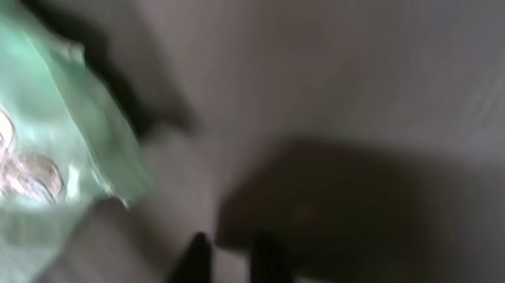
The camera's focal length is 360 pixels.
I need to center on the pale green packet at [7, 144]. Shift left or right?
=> left
